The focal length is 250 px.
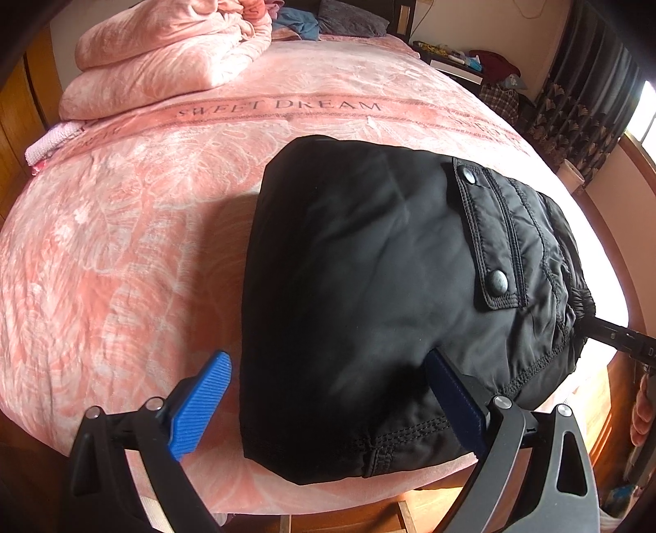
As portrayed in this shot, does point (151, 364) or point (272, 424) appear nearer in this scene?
point (272, 424)

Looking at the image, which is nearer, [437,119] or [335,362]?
[335,362]

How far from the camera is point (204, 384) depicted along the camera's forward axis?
0.266 feet

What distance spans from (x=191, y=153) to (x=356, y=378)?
367mm

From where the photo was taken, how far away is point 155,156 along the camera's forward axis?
0.961 ft

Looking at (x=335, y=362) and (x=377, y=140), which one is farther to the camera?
(x=377, y=140)

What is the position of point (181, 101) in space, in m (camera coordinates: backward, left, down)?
(-0.403, 0.343, -0.415)

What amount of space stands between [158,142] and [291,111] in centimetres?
24.2

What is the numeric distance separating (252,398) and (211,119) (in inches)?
17.68

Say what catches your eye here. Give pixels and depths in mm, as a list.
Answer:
- bed (123, 246): 216 mm

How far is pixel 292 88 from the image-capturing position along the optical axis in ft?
1.423

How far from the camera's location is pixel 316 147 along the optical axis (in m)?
0.177

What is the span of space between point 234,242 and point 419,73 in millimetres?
896

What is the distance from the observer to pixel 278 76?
1.586ft

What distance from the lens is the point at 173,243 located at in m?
0.224

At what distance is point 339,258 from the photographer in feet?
0.438

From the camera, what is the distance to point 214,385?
8.9 centimetres

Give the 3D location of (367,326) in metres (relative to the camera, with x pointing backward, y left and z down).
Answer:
(-0.121, -0.020, 0.023)
